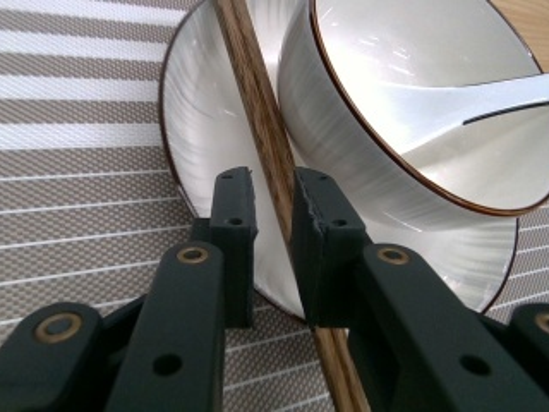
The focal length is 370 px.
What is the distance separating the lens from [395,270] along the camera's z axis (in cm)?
7.1

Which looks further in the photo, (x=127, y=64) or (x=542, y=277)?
(x=542, y=277)

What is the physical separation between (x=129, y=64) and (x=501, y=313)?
23.0 cm

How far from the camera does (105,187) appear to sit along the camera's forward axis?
142 millimetres

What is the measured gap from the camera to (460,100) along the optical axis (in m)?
0.16

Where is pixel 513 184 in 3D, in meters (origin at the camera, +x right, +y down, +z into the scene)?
(0.092, -0.008, 0.151)

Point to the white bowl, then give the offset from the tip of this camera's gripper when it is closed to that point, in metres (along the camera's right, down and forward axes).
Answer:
(362,129), offset (0.024, -0.029, -0.006)

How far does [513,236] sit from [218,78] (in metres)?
0.16

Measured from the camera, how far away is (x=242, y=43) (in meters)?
0.14

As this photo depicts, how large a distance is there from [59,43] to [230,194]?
0.12 m

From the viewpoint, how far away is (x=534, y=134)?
159mm

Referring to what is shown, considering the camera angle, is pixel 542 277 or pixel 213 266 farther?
pixel 542 277

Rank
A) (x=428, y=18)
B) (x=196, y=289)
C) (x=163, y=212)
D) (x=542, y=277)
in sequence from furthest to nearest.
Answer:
(x=542, y=277)
(x=428, y=18)
(x=163, y=212)
(x=196, y=289)

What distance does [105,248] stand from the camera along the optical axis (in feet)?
0.44

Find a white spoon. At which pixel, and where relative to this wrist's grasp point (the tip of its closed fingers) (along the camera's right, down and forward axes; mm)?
(517, 91), offset (97, -54, 44)

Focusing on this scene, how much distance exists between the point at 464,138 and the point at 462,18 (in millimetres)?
53

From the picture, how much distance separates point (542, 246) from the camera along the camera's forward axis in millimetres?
245

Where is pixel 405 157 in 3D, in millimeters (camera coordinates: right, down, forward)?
(56, -21, 165)

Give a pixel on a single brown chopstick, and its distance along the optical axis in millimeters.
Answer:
(253, 84), 133 millimeters

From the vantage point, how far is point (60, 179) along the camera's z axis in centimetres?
13.6

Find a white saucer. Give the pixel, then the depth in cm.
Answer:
(201, 110), 15.9 cm
